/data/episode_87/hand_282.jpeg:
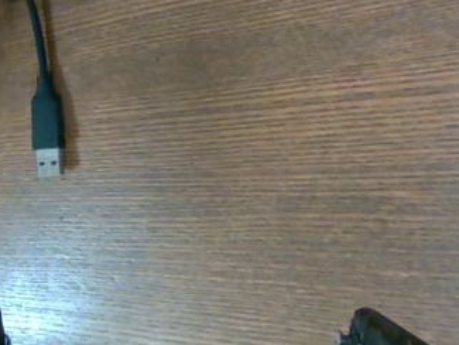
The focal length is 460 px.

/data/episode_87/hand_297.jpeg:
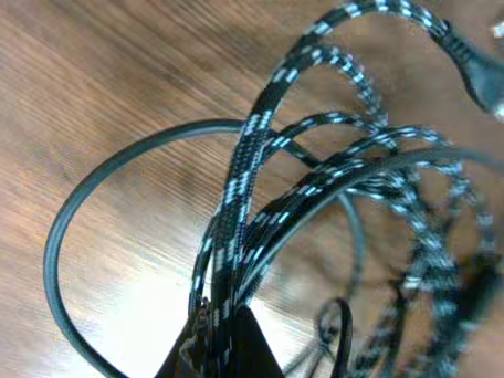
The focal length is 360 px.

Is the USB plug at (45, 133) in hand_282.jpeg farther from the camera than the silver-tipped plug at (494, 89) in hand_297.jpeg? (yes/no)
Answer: Yes.
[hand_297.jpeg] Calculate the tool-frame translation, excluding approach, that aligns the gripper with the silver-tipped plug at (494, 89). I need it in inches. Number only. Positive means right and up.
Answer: +5.1, +1.7
